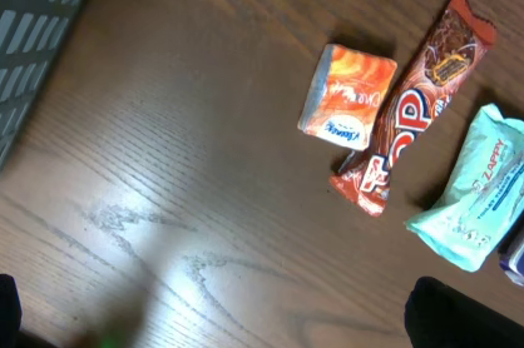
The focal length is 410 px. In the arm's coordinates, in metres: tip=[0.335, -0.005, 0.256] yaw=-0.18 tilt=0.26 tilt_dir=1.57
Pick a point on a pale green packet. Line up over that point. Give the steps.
Pale green packet: pixel (509, 153)
Spot straight below the gripper: (222, 132)
Offset right in the picture ≈ 0.220 m
Offset up in the picture ≈ -0.006 m
Picture right, in the arm's axes = (cos(yaw), sin(yaw)) = (cos(-0.18), sin(-0.18)) = (0.984, -0.179)
Picture up, in the arm's axes = (-sin(yaw), cos(yaw)) = (0.179, 0.984)
Move = offset right × picture right + offset up × picture up = 0.220 × (0.984, -0.179) + (-0.006) × (0.179, 0.984) = (0.215, -0.045) m
New position = tip + move = (0.335, -0.005) + (0.215, -0.045) = (0.550, -0.050) m
Length of the move = √(0.215² + (-0.045)²) = 0.220 m
Lined up to begin with (within 0.02 m)? 0.220 ≥ 0.02, so no
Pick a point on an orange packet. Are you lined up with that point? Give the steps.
Orange packet: pixel (352, 75)
Spot straight below the gripper: (222, 132)
Offset right in the picture ≈ 0.099 m
Offset up in the picture ≈ 0.050 m
Picture right, in the arm's axes = (cos(yaw), sin(yaw)) = (cos(-0.18), sin(-0.18)) = (0.984, -0.179)
Picture up, in the arm's axes = (-sin(yaw), cos(yaw)) = (0.179, 0.984)
Move = offset right × picture right + offset up × picture up = 0.099 × (0.984, -0.179) + 0.050 × (0.179, 0.984) = (0.106, 0.031) m
New position = tip + move = (0.335, -0.005) + (0.106, 0.031) = (0.441, 0.026) m
Length of the move = √(0.106² + 0.031²) = 0.110 m
Lined up (within 0.02 m)? 0.110 ≥ 0.02, so no
